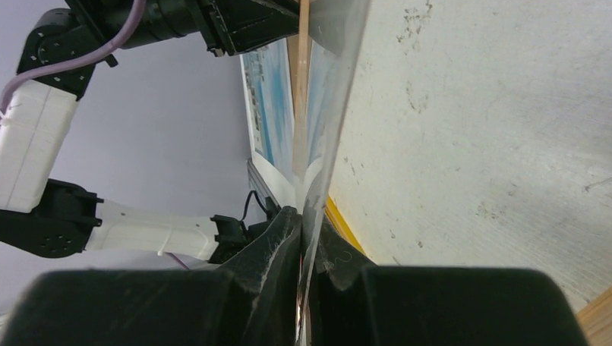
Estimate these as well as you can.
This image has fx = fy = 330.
Prompt: Check the photo: how much farther is the spot at (28, 161) than the spot at (504, 117)? Answer in a sentence.
Response: How much farther the spot at (28, 161) is than the spot at (504, 117) from the camera: 8.2 in.

Prompt: If you measured straight from the spot at (165, 117) to the spot at (178, 162) with a ruler, what would you get? Answer in a sentence.
Response: The direct distance between the spot at (165, 117) and the spot at (178, 162) works out to 4.7 in.

Prompt: Give me the range from the camera to the spot at (491, 95). Answer in a sentence.
Response: In camera coordinates, the spot at (491, 95) has a depth of 6.7 in.

